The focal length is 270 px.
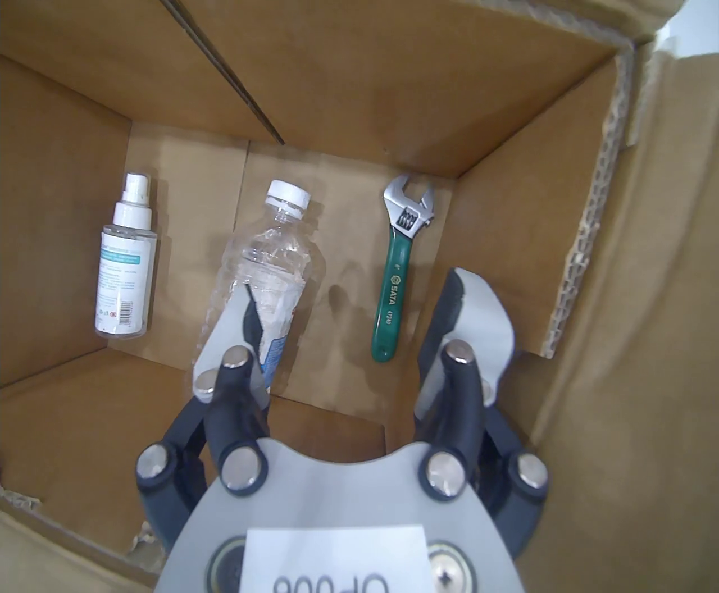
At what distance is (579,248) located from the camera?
8.0cm

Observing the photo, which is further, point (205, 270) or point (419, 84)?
point (205, 270)

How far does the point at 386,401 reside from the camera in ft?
0.785

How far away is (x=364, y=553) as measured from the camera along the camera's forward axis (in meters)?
0.046

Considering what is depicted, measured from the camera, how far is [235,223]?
234 millimetres

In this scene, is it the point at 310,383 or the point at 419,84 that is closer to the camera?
the point at 419,84

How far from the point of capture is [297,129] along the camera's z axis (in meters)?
0.187

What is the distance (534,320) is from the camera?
3.60 inches

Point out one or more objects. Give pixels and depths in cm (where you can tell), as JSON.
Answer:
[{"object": "green-handled adjustable wrench", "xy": [395, 281], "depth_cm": 22.1}, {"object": "white spray bottle", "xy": [123, 259], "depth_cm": 21.6}, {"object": "clear plastic water bottle", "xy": [275, 247]}]

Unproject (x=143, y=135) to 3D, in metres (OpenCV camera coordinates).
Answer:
(-0.182, -0.137, 0.229)

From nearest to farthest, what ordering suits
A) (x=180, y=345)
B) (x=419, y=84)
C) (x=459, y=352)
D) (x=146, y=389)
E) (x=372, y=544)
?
(x=372, y=544)
(x=459, y=352)
(x=419, y=84)
(x=146, y=389)
(x=180, y=345)

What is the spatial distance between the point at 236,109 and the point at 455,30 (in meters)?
0.149

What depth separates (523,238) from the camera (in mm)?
109

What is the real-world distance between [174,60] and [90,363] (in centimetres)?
25.6

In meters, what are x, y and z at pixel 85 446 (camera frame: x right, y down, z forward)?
(-0.159, 0.096, 0.152)

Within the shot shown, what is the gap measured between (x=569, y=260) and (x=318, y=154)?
193 mm

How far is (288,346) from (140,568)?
16.0 cm

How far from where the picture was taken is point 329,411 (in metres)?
0.244
